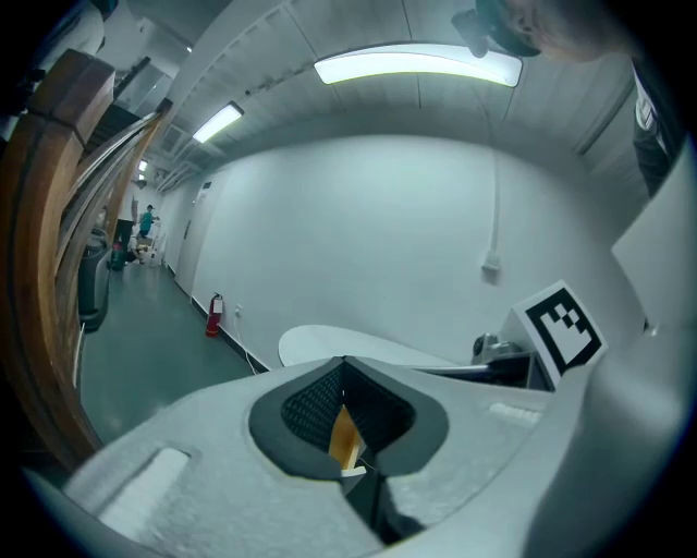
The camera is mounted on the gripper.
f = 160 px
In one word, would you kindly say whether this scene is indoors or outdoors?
Indoors

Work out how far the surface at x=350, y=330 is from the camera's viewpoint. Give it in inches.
Around 34.5 in

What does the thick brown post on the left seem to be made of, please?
It seems to be made of wood.

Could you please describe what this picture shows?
A fisheye view from a gripper camera shows dark gripper fingers in front of a white wall, with a black-and-white square marker to the right and a long room with a green floor and a few people in the distance to the left.

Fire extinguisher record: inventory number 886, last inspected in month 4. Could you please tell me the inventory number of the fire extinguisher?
Inventory number 886

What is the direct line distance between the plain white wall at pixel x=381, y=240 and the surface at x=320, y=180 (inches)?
Around 30.0 in

